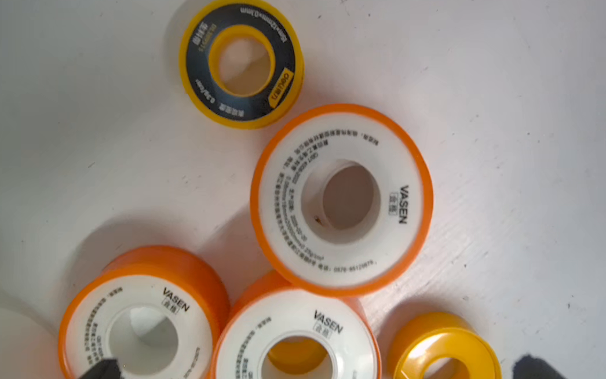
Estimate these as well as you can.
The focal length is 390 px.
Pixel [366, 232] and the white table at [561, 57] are 13.9 centimetres apart.
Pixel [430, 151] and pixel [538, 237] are 7.5 centimetres apart.
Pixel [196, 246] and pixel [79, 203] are 6.0 centimetres apart.
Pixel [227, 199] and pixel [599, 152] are 19.7 centimetres apart.
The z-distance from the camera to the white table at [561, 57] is 18.7 centimetres.
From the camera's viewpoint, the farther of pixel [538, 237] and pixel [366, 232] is pixel [538, 237].
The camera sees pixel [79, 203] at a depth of 20.0 centimetres.
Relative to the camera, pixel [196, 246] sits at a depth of 20.4 centimetres.
